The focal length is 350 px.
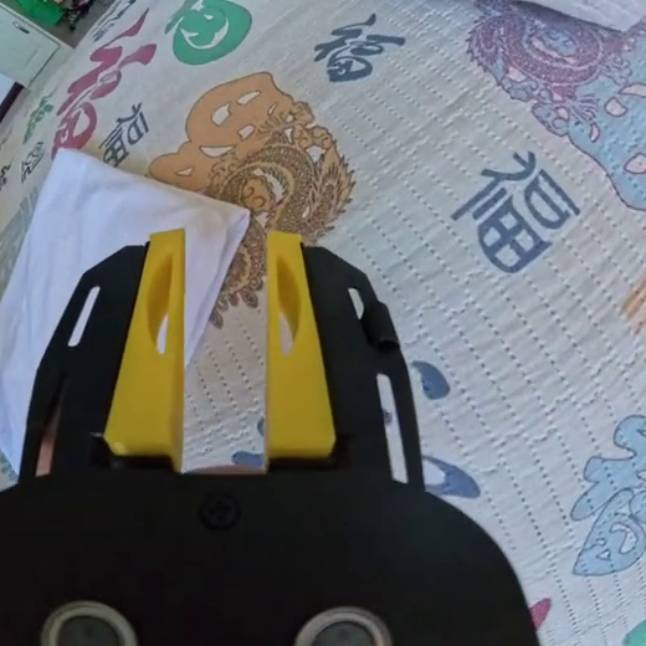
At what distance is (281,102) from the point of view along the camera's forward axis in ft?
0.67

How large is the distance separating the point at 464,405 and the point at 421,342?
3.5cm

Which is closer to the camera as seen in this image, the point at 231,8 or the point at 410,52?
the point at 410,52

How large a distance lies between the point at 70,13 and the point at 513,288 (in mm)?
2724

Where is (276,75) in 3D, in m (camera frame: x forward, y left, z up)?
(0.210, 0.026, 0.178)

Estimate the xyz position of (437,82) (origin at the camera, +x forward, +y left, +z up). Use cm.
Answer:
(17.0, -7.6, 13.2)

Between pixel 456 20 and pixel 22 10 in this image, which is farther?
pixel 22 10

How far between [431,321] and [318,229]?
0.08 meters

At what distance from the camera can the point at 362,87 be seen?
0.609ft

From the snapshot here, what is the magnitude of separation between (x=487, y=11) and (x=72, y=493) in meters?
0.29

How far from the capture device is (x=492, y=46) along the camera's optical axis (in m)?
0.16

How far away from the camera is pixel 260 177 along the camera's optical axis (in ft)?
0.67

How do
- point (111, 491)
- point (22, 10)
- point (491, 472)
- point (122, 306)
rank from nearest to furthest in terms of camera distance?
point (111, 491)
point (122, 306)
point (491, 472)
point (22, 10)

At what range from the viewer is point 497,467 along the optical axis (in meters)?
0.15

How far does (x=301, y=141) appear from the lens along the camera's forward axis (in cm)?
19.7

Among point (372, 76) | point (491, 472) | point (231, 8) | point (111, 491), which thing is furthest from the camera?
point (231, 8)

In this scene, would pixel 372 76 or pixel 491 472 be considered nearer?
pixel 491 472

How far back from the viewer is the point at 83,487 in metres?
0.05

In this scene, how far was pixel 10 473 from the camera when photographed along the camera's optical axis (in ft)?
0.97

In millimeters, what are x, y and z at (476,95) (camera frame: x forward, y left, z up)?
(163, -94, 118)

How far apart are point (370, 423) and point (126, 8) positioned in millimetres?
617

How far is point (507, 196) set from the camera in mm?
156

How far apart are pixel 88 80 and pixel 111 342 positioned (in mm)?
483
